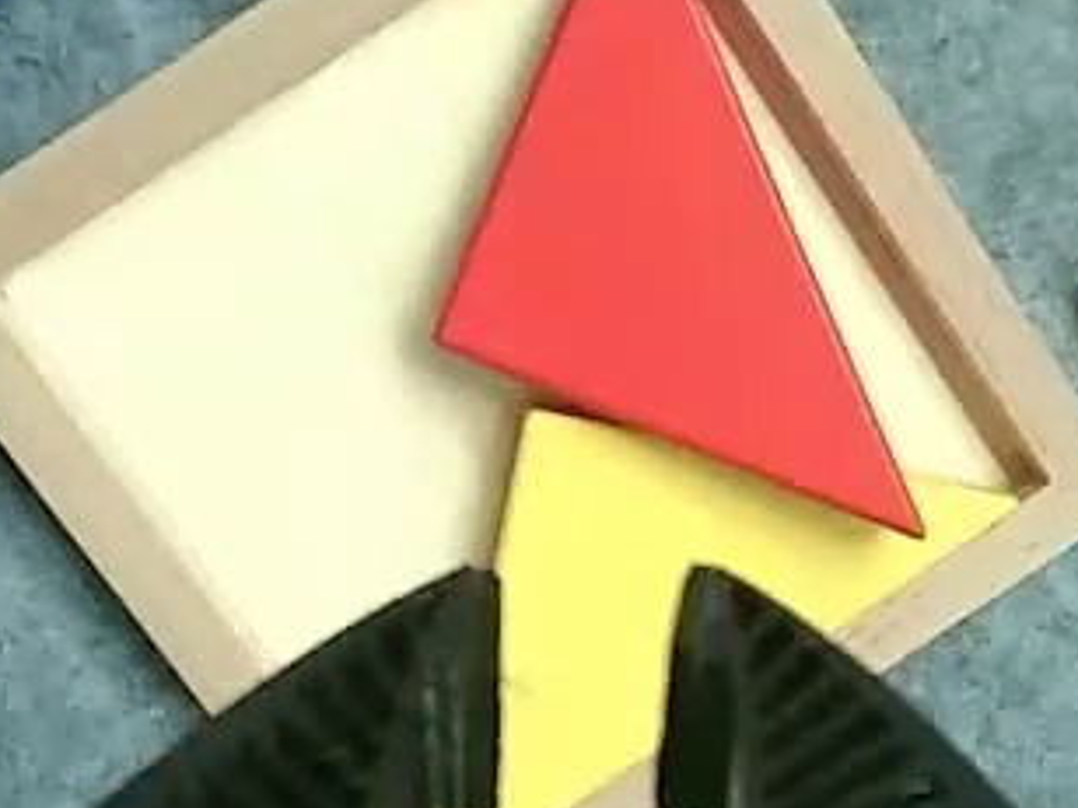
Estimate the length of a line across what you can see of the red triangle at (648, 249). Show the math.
Physical size ≈ 4.8 cm
Edge pixels: (438, 339), (777, 196)
Size in pixels = sqrt((777 - 438)^2 + (339 - 196)^2) = 368 px
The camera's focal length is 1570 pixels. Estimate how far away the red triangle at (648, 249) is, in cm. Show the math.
Depth = focal length * physical size / size in pixels = 1570 * 4.8 / 368 = 20.5 cm
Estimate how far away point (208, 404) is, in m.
0.211
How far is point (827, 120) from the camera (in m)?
0.208
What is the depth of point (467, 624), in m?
0.119
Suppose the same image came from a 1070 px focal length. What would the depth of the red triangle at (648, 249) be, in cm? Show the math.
Depth = focal length * physical size / size in pixels = 1070 * 4.8 / 368 = 14.0 cm
